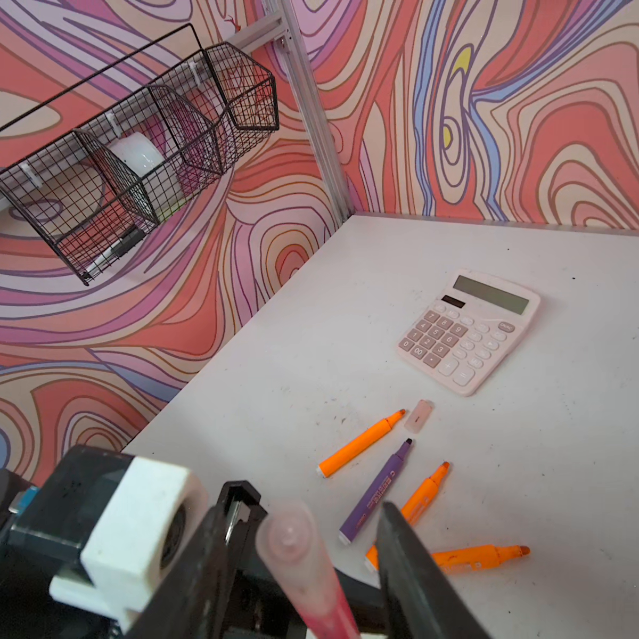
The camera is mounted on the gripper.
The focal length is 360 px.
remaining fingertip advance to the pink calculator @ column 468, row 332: 32.7cm
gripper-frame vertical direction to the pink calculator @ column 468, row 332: Down
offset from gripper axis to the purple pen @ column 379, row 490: 9.1cm to the right, 22.9cm down
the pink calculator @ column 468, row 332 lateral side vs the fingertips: Right
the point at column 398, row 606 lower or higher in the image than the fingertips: Lower
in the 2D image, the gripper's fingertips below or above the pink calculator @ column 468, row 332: Below
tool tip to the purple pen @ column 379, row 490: 31.3cm
